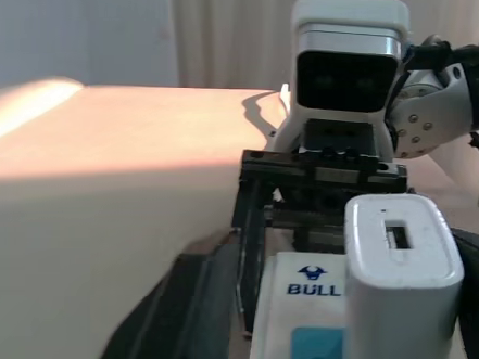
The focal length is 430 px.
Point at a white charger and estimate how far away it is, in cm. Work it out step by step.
Location: (403, 257)
Edges: (347, 314), (456, 315)
Span in the image = √((456 - 347)² + (315 - 314)²) = 109 px
Real span ≈ 2.1 cm
Distance = focal length · real span / span in the image = 430 · 2.1 / 109 = 8.3 cm
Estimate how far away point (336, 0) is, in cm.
16.8
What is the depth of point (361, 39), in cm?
16.6
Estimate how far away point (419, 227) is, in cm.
9.4
